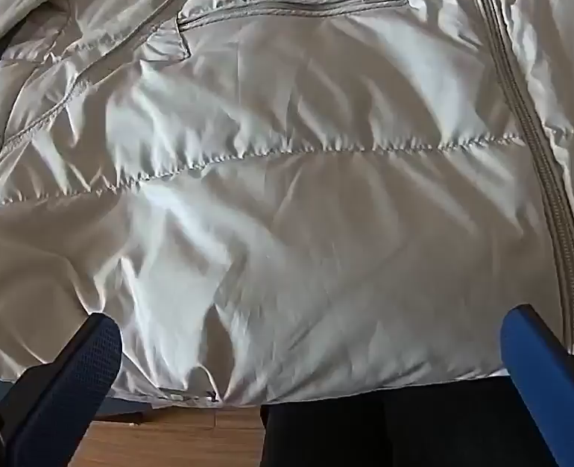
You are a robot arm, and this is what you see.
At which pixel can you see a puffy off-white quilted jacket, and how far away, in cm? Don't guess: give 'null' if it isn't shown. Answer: x=314, y=114, 17.5 cm
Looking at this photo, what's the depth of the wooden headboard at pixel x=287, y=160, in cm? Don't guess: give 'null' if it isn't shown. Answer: null
